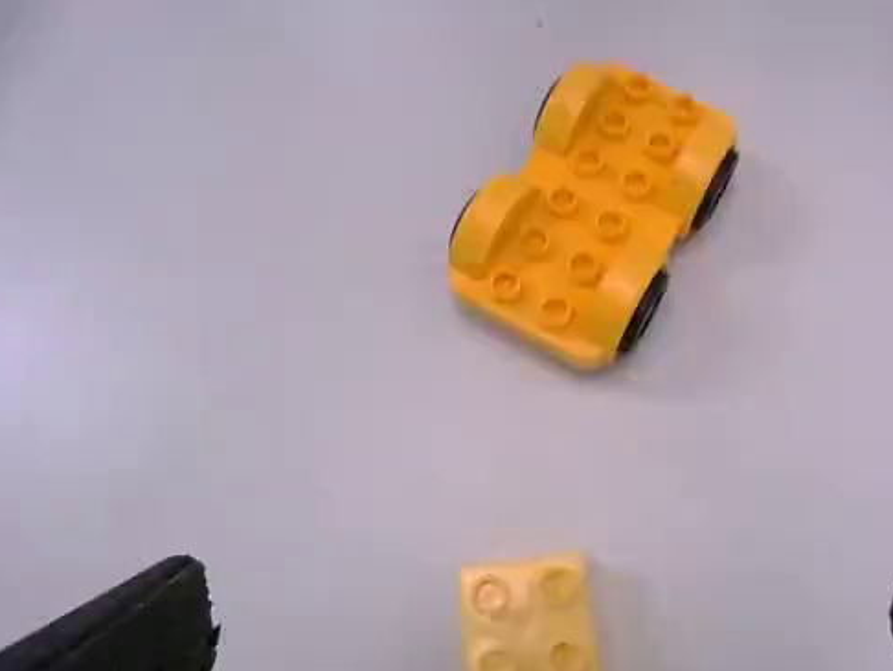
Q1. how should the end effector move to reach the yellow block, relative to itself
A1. The hand-frame displacement from the fingertips to the yellow block is 0.00 m to the left, 0.08 m down and 0.05 m forward.

